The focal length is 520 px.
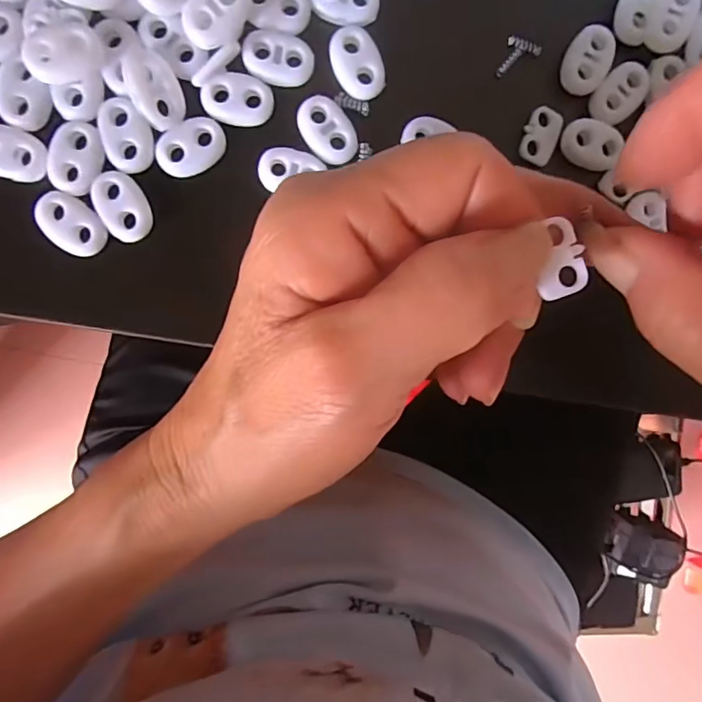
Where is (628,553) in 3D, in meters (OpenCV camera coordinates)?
(0.352, 0.257, 0.658)

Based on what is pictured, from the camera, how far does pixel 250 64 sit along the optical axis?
0.547 ft

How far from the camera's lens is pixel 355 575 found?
232 mm

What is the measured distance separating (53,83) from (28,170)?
0.027m

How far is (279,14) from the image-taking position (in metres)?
0.165

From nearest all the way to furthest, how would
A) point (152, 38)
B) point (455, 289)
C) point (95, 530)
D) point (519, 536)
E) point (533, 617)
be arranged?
point (455, 289), point (95, 530), point (152, 38), point (533, 617), point (519, 536)

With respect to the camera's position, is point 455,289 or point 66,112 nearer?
point 455,289

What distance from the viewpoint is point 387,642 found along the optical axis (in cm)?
22.3

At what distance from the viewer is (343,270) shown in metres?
0.111

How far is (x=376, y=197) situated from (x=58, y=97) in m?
0.118

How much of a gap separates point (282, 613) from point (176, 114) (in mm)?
203

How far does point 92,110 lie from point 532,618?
30.0cm

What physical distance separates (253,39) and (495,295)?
0.122 metres

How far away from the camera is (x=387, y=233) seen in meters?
0.114

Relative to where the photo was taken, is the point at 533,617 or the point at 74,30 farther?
the point at 533,617

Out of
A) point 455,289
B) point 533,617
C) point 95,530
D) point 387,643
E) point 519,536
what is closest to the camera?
point 455,289

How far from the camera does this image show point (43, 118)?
0.537ft

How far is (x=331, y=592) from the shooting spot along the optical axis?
22.9 cm

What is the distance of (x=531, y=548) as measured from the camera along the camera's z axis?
348mm

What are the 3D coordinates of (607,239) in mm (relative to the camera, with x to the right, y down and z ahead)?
(67, -29, 134)

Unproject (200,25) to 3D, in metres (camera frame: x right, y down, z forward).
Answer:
(-0.045, -0.098, 0.156)

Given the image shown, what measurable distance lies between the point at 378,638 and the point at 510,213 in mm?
189

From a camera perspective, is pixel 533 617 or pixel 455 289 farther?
pixel 533 617
